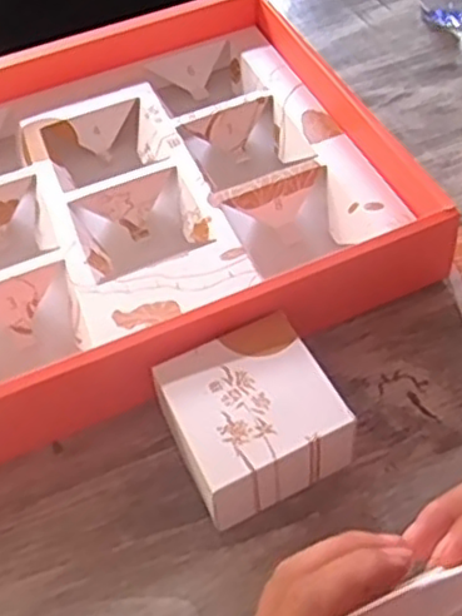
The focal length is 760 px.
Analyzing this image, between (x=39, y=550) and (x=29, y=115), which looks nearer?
(x=39, y=550)

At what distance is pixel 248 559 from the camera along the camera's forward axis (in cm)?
43.9

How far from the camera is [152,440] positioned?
0.487 meters

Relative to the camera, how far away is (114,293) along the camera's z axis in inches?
19.95

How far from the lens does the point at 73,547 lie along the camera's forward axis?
1.487 feet

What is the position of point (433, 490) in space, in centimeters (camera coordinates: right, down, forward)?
(11.6, 10.1, 45.0)

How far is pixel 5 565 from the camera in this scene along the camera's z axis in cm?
45.1

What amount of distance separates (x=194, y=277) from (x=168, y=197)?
115mm

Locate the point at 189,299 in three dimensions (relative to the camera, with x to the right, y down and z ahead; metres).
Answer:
(-0.026, -0.007, 0.498)

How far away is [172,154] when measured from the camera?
0.585 metres

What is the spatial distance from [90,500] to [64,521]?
1.8 centimetres

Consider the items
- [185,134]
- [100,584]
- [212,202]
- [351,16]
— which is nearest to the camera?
[100,584]

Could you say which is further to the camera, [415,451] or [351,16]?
[351,16]

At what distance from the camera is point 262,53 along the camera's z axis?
0.659 metres

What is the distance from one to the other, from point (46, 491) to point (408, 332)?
24.9cm

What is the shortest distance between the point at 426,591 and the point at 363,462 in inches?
6.00

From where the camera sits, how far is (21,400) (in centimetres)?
45.1

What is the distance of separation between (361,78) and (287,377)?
34.8 centimetres

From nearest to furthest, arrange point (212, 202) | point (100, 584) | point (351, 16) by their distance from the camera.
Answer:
point (100, 584), point (212, 202), point (351, 16)

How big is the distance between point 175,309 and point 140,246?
0.095m

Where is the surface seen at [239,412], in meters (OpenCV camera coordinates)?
(0.005, 0.055, 0.431)

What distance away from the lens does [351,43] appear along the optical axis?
0.713 m

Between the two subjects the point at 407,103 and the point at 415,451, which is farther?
the point at 407,103
